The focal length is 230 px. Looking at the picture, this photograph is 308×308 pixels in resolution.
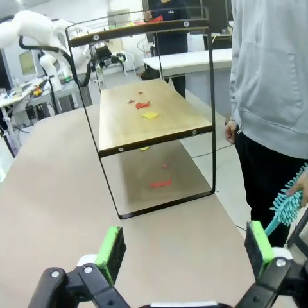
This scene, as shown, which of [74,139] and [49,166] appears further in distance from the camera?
[74,139]

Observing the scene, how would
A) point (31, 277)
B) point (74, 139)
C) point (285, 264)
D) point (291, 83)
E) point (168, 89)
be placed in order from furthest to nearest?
point (74, 139) > point (168, 89) > point (291, 83) > point (31, 277) > point (285, 264)

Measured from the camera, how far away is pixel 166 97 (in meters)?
0.53

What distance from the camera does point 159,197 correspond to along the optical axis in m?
0.49

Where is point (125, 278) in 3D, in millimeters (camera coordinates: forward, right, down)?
(343, -47, 201)

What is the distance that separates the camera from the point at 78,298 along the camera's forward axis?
0.10 meters

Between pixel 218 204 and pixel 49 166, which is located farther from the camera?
pixel 49 166

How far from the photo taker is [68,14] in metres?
3.86

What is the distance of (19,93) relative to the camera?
2280mm

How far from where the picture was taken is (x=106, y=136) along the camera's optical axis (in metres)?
0.42

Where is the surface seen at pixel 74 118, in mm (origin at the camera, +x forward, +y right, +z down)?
(1058, -374, -166)

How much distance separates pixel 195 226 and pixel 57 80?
6.947ft

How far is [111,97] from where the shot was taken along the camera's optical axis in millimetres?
641

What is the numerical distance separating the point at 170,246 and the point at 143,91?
1.327 feet

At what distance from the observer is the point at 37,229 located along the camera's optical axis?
48.3 centimetres

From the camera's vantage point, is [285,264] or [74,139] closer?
[285,264]

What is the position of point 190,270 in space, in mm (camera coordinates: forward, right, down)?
(331, 55, 182)

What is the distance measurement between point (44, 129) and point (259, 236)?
1.11 m

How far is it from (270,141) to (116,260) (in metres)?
0.57

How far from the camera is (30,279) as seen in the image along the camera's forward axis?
36.1 cm

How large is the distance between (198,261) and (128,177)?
293 millimetres

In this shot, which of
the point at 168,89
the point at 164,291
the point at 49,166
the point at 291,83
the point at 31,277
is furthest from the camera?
the point at 49,166

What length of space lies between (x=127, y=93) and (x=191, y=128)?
0.32m
